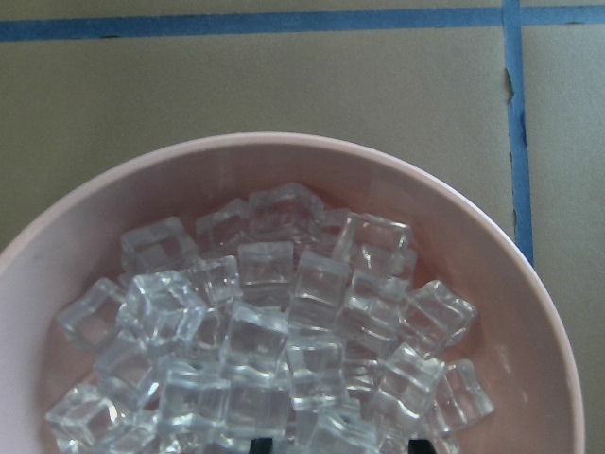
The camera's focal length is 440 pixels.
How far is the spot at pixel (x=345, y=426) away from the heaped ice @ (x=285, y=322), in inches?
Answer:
It comes to 1.9 in.
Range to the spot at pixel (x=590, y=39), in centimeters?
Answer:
The camera is 24.4 cm from the spot at pixel (x=590, y=39).
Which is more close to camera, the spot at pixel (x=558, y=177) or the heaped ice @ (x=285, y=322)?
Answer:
The heaped ice @ (x=285, y=322), I think.
